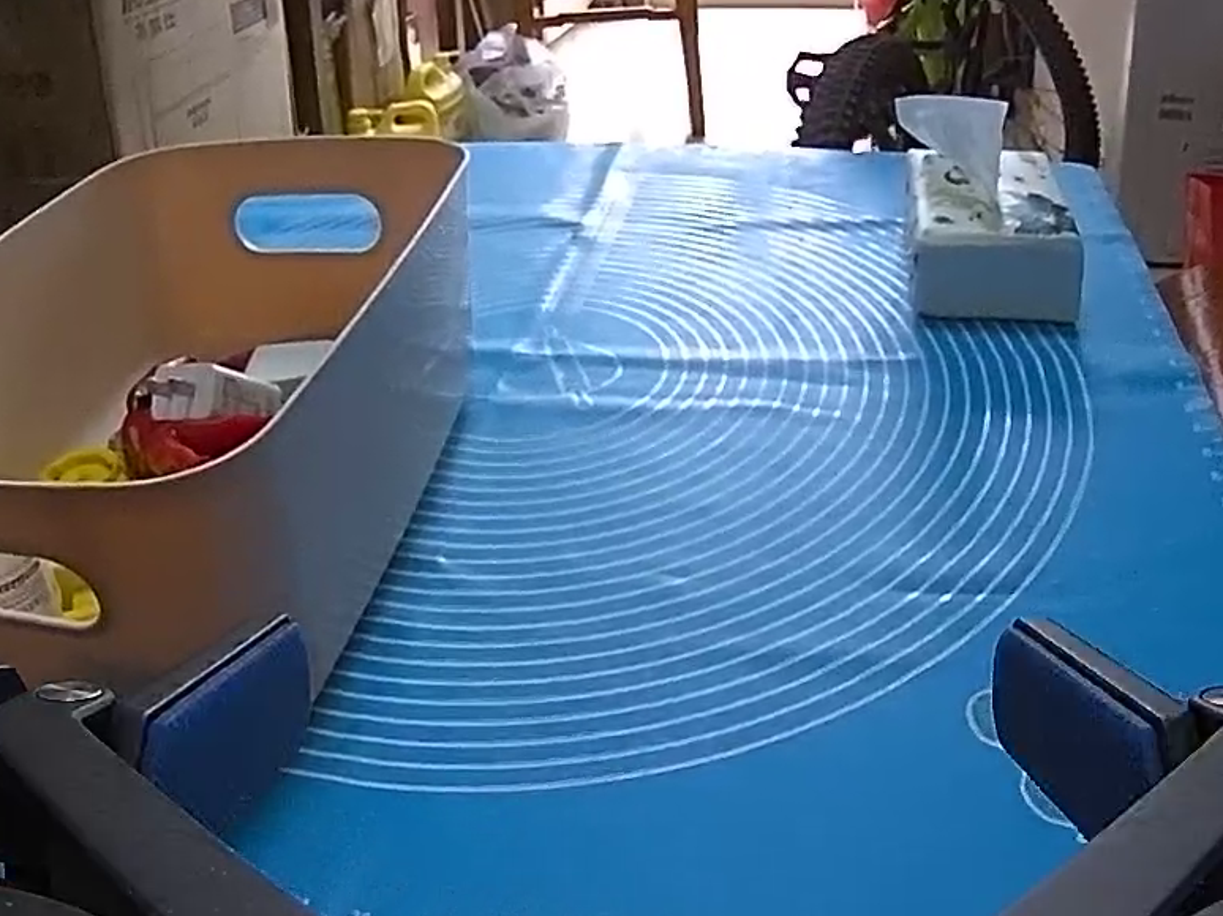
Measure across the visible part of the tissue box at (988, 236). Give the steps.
True size ≈ 9.0 cm
Edge pixels: (909, 235), (1080, 238)
Size in the image = √((1080 − 909)² + (238 − 235)²) = 171 px
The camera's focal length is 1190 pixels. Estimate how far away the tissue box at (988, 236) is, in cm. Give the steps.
Distance from the camera = focal length × true size / size in the image = 1190 × 9.0 / 171 = 62.6 cm
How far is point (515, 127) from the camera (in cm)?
204.7
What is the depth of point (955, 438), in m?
0.515
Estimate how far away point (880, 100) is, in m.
0.986
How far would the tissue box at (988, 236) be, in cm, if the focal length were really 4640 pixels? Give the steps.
Distance from the camera = focal length × true size / size in the image = 4640 × 9.0 / 171 = 244.2 cm
